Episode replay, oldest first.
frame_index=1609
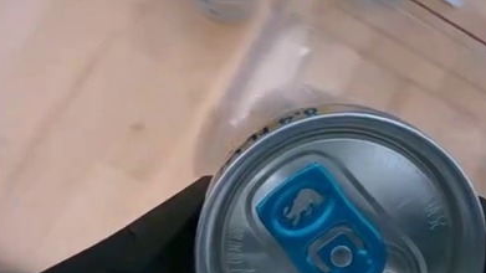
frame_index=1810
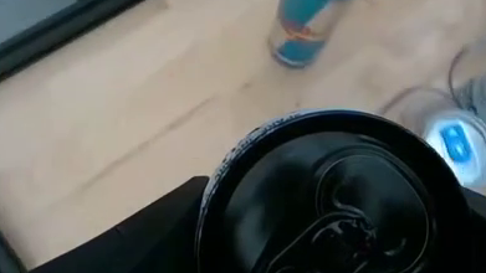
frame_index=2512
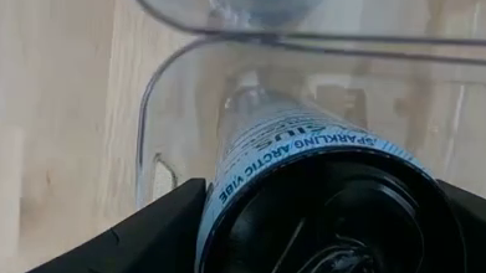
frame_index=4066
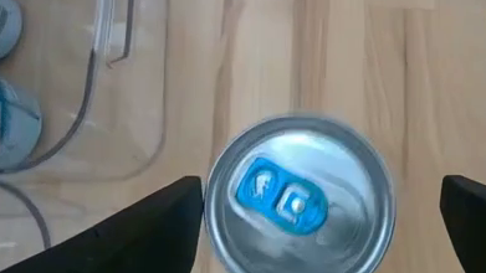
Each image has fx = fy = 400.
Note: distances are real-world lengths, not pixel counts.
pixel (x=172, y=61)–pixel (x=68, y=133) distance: 80 millimetres
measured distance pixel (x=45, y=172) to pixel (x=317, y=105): 177 millimetres
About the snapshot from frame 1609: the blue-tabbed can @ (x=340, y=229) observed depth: 78 millimetres
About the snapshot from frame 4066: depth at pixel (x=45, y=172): 269 millimetres
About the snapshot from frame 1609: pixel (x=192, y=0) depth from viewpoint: 341 millimetres
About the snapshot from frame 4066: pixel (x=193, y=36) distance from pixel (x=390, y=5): 134 millimetres
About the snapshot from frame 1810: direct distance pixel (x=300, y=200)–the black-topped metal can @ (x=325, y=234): 8 millimetres
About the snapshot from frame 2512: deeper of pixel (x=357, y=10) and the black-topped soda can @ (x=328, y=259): Pixel (x=357, y=10)
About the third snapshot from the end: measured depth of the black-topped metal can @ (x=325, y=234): 75 millimetres
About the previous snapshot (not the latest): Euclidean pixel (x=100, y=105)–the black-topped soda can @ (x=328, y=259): 202 millimetres
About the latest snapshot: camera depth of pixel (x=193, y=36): 274 millimetres
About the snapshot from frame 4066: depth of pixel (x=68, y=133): 272 millimetres
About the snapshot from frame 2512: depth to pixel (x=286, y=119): 104 millimetres
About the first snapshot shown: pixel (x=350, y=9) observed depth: 351 millimetres
